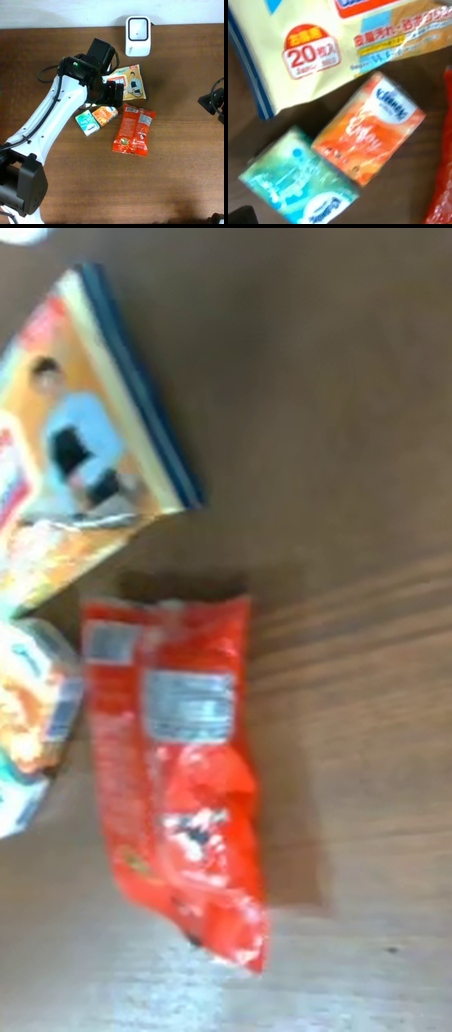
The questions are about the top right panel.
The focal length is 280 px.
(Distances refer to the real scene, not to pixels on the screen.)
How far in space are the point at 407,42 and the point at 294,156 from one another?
11.7cm

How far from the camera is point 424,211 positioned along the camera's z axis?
240 mm

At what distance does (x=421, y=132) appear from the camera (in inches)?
9.04

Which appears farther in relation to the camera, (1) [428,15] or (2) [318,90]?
(2) [318,90]

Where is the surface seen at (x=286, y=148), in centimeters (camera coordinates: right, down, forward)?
(-3.8, 2.7, 20.9)

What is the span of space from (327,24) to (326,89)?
0.147 ft

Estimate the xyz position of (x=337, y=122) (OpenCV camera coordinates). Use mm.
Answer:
(-1, 7, 204)

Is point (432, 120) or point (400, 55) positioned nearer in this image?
point (400, 55)

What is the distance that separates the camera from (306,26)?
0.197m

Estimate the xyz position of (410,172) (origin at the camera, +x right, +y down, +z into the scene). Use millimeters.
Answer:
(62, 53, 235)

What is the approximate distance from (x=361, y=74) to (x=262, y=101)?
7.3cm

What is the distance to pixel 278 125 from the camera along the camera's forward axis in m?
0.235

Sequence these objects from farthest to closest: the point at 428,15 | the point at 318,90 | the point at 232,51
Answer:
the point at 232,51, the point at 318,90, the point at 428,15

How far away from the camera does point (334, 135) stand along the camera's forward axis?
0.205 m

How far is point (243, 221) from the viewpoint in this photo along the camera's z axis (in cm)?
9.2

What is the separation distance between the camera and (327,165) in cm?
21.2

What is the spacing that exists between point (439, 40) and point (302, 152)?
0.431 ft

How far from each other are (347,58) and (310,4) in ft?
0.138

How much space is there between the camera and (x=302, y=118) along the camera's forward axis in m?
0.233

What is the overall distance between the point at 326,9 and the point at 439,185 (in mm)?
159

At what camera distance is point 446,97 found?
0.223 m

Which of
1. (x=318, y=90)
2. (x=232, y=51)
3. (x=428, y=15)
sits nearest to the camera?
(x=428, y=15)

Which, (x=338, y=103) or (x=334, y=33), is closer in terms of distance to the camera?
(x=334, y=33)
